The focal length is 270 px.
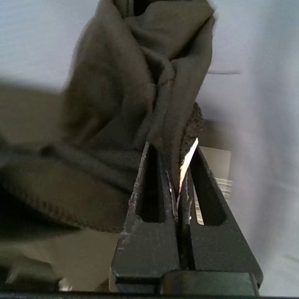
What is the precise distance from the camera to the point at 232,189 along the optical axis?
0.30 m

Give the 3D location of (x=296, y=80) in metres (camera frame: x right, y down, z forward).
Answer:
(0.171, -0.080, 0.313)

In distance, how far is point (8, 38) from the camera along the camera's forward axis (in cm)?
30.2

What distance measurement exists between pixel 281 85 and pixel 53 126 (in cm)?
26.1

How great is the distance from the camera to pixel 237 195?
301 mm

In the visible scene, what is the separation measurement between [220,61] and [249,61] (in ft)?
0.12

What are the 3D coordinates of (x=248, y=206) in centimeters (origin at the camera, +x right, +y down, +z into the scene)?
(11.1, 6.4, 30.1)

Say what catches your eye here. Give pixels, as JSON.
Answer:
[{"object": "small white label", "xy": [188, 157]}]

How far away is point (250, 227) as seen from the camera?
0.995ft

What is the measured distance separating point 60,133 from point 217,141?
170 millimetres

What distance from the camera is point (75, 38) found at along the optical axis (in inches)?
12.01

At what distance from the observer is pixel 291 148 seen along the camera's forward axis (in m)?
0.30

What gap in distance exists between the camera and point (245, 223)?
0.995 ft

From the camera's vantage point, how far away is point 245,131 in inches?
12.02

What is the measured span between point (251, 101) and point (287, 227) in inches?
5.87
